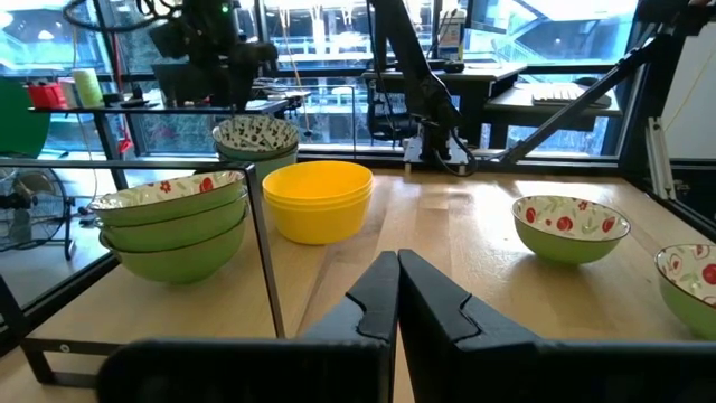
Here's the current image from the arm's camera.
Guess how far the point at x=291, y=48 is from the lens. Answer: 3.10 metres
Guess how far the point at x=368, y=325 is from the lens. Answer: 0.06 metres
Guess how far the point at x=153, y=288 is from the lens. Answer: 0.32 metres
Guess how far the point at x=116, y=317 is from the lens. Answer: 0.29 metres
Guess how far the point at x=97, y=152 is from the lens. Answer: 3.01 metres
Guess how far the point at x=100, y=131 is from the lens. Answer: 2.44 metres
